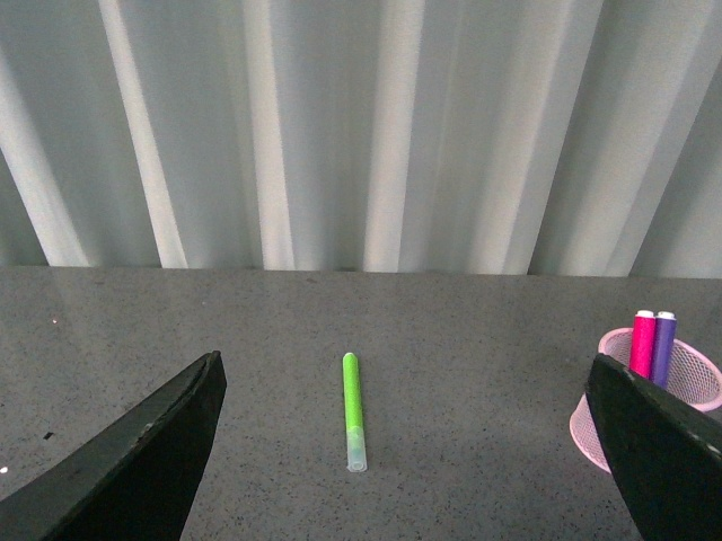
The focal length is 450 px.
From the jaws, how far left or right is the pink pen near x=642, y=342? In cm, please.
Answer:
Roughly 22.4 cm right for the pink pen near x=642, y=342.
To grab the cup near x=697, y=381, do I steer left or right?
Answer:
right
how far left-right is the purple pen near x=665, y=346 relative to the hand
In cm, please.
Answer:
My estimate is 23.7 cm right.
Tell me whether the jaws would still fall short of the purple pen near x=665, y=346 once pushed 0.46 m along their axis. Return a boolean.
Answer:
False
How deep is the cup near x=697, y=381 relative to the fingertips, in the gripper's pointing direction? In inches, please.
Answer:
8.0 in in the pointing direction.
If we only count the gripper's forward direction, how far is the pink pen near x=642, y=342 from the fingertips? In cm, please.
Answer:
21.5 cm in the pointing direction.
